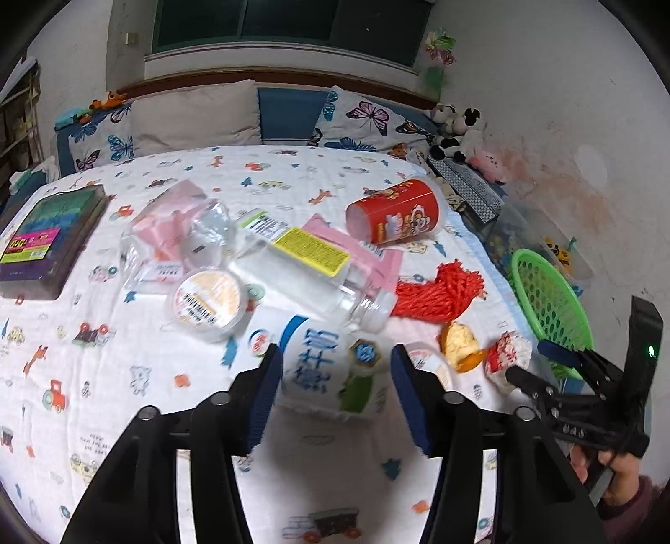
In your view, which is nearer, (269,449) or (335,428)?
(269,449)

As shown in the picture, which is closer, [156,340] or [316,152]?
[156,340]

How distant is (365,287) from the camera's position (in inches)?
9.74

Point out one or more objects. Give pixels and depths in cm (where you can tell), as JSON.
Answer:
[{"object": "clear bottle", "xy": [310, 272]}, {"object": "dark box", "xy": [46, 234]}, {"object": "clear toy bin", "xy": [557, 251]}, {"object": "printed white bedsheet", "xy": [126, 377], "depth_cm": 15.7}, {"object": "white milk carton", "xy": [331, 368], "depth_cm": 16.6}]

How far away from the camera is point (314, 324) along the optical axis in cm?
18.6

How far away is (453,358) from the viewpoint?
223 millimetres

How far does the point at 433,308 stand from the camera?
0.23 m

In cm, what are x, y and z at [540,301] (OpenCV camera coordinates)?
(46.4, 3.8, 44.3)

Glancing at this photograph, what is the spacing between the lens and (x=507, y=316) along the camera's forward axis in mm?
292

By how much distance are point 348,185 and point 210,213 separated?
0.25 metres

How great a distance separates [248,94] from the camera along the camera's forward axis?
83.3cm

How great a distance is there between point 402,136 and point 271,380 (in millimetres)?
1294

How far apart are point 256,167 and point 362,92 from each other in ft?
4.18

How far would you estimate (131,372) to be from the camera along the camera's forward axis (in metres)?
0.16

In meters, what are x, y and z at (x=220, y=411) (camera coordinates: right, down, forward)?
(-0.034, 0.037, 0.065)

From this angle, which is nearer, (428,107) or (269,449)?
(269,449)

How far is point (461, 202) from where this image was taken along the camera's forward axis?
1.05 metres

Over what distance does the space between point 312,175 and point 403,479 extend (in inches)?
17.38
